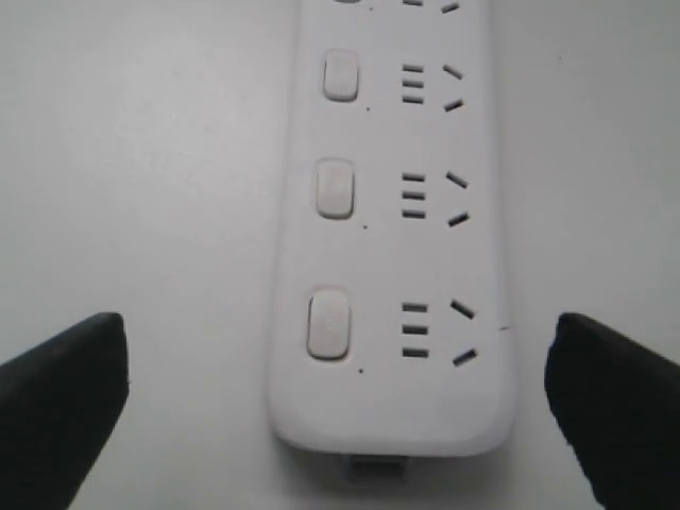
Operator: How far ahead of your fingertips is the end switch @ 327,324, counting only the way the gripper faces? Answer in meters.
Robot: 0.027 m.
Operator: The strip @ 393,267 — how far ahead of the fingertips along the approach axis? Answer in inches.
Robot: It's 1.6 in.
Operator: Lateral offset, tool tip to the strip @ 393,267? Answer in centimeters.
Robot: Probably 1.5 cm right.
